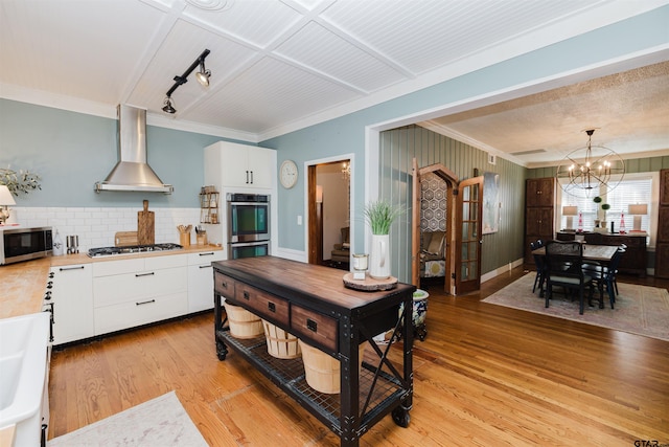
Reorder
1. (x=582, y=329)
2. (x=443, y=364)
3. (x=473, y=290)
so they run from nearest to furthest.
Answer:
(x=443, y=364)
(x=582, y=329)
(x=473, y=290)

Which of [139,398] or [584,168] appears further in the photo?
[584,168]

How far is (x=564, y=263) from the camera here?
4.29m

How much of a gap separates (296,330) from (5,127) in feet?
12.4

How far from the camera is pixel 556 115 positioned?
4.11 meters

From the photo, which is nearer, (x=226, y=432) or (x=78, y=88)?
(x=226, y=432)

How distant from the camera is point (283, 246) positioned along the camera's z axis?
4.58 metres

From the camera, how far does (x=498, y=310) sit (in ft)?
14.1

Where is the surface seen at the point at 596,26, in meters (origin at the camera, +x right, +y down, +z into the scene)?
(1.71, -1.28, 1.93)

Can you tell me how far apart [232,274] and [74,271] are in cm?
188

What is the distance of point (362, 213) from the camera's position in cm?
343

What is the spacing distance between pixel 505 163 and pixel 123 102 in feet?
24.2

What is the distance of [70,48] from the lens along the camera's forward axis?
2.34 m

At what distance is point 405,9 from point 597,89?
2.76 meters

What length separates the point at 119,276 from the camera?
3289 millimetres

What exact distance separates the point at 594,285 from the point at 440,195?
2.99 m

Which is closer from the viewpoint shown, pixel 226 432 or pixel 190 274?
pixel 226 432

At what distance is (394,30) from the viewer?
7.00 feet

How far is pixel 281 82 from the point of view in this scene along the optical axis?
2.97m

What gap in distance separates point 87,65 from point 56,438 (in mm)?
2884

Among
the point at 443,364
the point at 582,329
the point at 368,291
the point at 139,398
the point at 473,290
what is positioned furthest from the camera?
the point at 473,290

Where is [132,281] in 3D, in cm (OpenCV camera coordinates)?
(-231, 66, 337)

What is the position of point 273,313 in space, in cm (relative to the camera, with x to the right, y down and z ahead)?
(-43, 63, 207)
